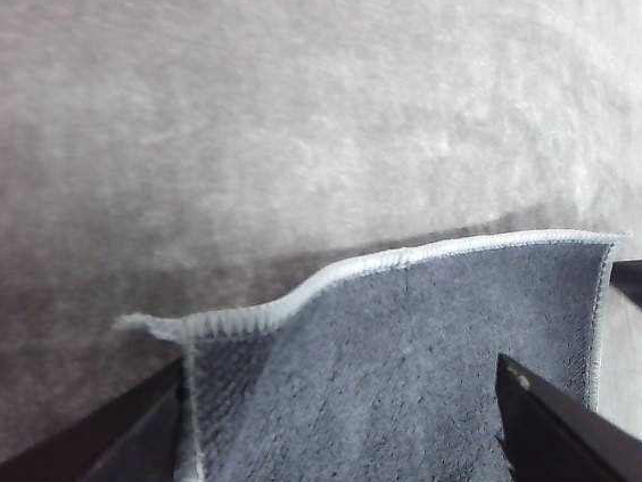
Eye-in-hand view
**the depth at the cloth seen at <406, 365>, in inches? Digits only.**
7.1

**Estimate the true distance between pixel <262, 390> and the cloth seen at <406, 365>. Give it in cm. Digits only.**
6.3

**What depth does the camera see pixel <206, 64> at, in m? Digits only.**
0.138

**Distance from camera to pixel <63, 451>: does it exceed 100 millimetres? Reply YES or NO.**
NO

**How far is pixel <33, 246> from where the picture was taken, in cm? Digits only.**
10.9

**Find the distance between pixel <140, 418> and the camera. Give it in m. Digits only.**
0.096

